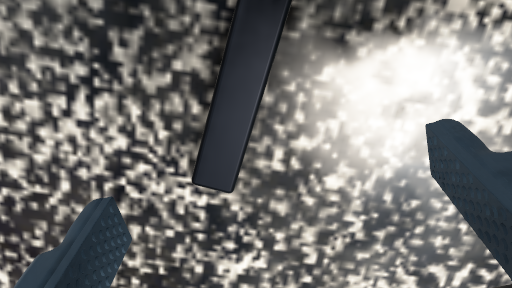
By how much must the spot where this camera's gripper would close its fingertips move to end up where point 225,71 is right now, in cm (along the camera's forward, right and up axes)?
(5.1, -1.9, 4.9)

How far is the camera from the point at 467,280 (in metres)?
0.270

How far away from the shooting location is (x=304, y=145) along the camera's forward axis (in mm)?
234

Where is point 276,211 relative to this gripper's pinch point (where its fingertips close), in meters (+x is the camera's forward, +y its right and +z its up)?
(0.100, 0.008, -0.025)

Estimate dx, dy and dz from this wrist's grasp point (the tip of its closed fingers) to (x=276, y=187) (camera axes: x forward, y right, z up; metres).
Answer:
(0.093, 0.007, -0.010)

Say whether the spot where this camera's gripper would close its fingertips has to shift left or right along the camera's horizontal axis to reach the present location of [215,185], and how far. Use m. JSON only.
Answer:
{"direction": "left", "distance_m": 0.026}

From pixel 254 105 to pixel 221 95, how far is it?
0.66 inches

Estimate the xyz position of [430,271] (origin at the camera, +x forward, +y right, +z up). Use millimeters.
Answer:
(268, 109, -80)

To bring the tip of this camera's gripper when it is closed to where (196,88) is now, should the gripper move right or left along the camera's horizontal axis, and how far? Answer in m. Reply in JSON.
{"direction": "left", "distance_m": 0.035}

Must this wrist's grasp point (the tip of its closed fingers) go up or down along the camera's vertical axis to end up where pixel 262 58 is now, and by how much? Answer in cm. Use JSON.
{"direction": "up", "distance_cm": 5.5}

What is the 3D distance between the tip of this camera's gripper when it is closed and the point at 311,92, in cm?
8.5

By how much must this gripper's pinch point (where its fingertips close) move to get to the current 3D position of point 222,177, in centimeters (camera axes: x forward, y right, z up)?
(7.4, -2.2, -0.3)

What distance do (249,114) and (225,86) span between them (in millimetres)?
18

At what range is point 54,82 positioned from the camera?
0.728 feet

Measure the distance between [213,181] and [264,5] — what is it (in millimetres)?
93

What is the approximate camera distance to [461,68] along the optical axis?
0.216 m

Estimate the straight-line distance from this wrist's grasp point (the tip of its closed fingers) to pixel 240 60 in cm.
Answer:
7.3

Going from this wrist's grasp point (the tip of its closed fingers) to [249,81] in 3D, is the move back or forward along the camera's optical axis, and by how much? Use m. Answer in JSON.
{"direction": "forward", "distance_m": 0.053}

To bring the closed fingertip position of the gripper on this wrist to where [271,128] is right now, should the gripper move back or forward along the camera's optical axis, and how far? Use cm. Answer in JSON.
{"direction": "forward", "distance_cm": 7.8}

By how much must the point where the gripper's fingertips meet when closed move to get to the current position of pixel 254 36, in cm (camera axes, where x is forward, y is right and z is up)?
(4.4, -0.5, 6.4)
